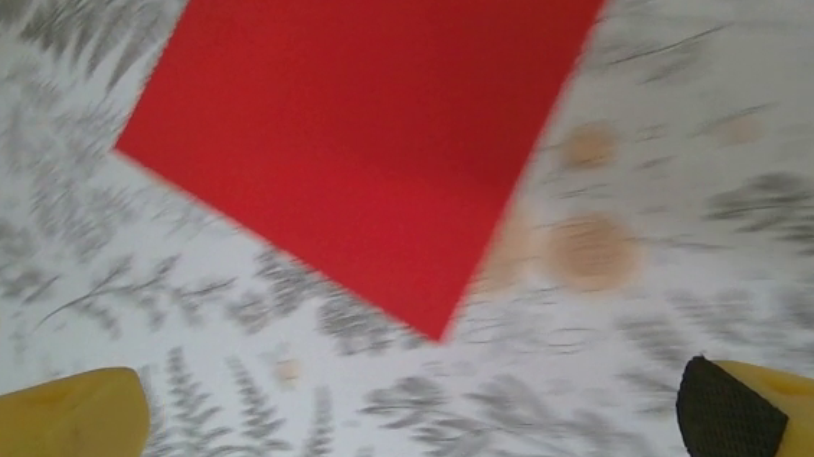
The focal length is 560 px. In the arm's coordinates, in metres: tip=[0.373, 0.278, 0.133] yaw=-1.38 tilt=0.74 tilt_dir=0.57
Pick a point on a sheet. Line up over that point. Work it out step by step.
Sheet: at (376, 77)
Spot straight below the gripper: (517, 348)
Gap right in the image ≈ -0.052 m
Gap up in the image ≈ 0.110 m
Image right, in the arm's axes = (cos(yaw), sin(yaw)) = (cos(-1.38), sin(-1.38)) = (0.190, -0.982)
Image up, in the arm's axes = (-sin(yaw), cos(yaw)) = (0.982, 0.190)
Move = gap right × image right + gap up × image up = -0.052 × (0.190, -0.982) + 0.110 × (0.982, 0.190) = (0.098, 0.072) m
Goal = tip + move = (0.373, 0.278) + (0.098, 0.072) = (0.471, 0.350) m
Length of the move = √(0.098² + 0.072²) = 0.122 m
Lined up already (within 0.02 m)? 0.122 ≥ 0.02, so no
